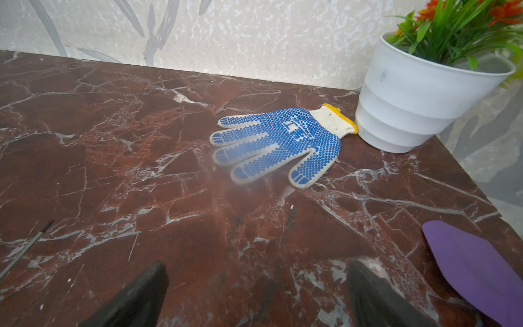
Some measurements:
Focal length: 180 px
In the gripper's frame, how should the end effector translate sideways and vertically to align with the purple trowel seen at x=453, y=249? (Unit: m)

0.179 m right; 0.052 m down

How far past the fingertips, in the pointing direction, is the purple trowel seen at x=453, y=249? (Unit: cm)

5.7 cm

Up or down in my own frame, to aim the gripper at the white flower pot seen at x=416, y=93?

Up

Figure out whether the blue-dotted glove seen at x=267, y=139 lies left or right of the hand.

Right

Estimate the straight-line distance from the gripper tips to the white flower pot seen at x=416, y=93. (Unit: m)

0.237 m

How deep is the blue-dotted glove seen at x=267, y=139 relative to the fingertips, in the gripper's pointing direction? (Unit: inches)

7.5 in

